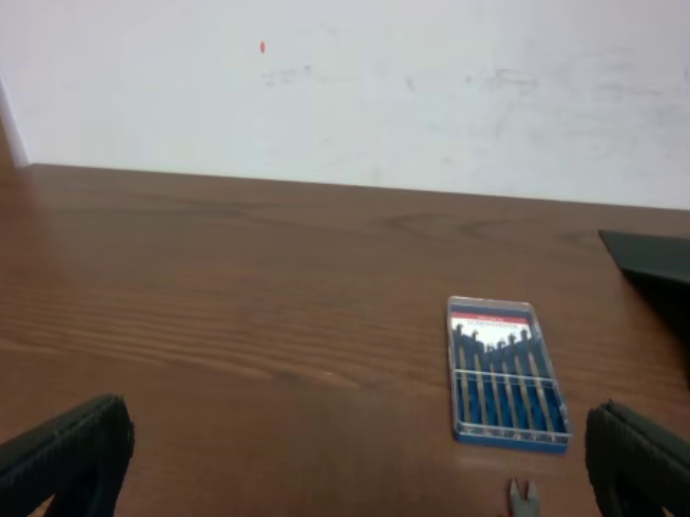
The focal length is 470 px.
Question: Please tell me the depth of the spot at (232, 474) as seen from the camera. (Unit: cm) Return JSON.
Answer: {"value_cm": 26.7}

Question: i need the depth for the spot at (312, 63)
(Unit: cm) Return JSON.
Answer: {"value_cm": 54.5}

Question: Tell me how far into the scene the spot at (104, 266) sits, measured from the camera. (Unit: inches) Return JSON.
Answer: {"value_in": 18.1}

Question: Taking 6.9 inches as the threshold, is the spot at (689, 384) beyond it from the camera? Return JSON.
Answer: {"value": true}

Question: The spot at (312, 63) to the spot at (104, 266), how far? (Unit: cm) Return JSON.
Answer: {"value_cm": 31.7}

